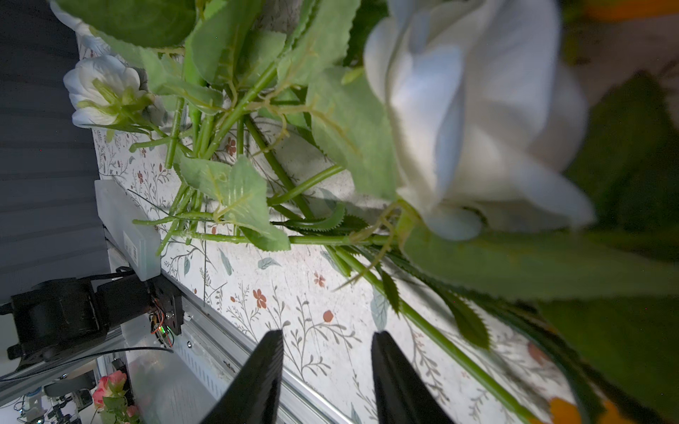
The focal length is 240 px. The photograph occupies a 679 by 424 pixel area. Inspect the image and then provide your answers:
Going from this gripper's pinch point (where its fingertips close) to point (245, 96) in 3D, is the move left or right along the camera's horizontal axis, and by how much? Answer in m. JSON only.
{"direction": "left", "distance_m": 0.047}

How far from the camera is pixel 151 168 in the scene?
0.329 metres

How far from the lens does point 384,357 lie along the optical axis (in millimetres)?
74

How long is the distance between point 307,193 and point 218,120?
82 millimetres

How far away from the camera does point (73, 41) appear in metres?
0.482

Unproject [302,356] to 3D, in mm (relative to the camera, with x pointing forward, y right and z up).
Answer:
(199, -22, -116)

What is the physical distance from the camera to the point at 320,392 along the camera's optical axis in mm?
193

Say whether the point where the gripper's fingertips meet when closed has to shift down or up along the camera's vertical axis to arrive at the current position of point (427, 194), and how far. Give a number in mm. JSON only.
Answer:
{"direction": "up", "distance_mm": 54}

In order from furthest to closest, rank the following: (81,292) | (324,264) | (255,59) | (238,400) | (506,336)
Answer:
(81,292) → (324,264) → (255,59) → (506,336) → (238,400)

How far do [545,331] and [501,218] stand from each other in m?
0.048

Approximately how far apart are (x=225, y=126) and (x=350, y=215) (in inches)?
3.71

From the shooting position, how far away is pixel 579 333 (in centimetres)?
6.9

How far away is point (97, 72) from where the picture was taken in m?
0.255

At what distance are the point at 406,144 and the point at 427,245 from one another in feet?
0.104

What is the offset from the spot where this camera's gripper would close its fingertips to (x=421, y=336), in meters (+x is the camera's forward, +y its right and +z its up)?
(0.040, 0.052, -0.018)

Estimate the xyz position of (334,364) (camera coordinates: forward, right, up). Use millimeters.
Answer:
(180, 4, -110)

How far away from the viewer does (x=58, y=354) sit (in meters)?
0.289

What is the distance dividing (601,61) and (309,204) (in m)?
0.146

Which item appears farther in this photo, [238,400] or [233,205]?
[233,205]

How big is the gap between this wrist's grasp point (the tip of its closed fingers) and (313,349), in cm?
11.1

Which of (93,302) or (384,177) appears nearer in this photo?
(384,177)

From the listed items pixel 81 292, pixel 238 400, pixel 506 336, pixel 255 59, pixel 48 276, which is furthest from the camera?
pixel 48 276

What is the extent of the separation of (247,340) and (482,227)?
0.255 m

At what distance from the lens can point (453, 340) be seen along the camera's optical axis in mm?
125

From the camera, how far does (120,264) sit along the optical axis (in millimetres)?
528

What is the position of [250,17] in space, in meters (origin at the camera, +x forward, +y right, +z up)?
(0.120, -0.039, 0.089)

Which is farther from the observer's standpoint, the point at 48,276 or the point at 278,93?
the point at 48,276
